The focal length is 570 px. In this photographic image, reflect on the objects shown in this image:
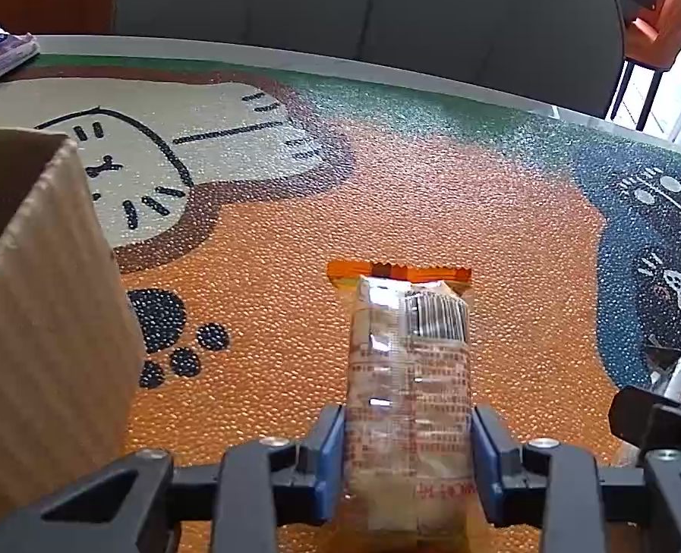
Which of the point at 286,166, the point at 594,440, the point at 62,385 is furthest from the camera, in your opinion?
the point at 286,166

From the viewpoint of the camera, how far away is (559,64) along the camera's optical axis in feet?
1.496

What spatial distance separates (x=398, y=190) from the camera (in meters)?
0.271

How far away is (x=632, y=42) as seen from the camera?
1427 millimetres

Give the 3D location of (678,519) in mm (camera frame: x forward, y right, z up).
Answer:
(65, 47, -35)

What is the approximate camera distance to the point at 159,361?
7.55 inches

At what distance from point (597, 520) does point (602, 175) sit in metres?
0.287

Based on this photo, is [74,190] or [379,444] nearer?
[74,190]

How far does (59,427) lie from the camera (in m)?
0.103

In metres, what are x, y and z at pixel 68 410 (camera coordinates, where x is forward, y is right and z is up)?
(0.107, -0.058, -0.027)

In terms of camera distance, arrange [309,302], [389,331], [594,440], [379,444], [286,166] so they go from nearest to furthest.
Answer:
[379,444] < [389,331] < [594,440] < [309,302] < [286,166]

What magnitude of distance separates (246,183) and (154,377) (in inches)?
4.31

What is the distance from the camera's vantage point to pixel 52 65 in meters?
0.321

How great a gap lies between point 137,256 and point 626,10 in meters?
1.712

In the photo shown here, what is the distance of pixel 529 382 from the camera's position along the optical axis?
0.205 metres

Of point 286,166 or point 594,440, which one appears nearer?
point 594,440

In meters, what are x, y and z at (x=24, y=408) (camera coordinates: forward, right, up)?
(0.089, -0.058, -0.023)

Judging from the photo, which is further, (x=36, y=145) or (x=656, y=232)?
(x=656, y=232)

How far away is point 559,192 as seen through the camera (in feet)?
0.960

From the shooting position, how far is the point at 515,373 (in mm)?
207

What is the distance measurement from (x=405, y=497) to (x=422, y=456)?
0.012 m

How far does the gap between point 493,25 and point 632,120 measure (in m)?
1.526

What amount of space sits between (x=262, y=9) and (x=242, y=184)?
0.311m
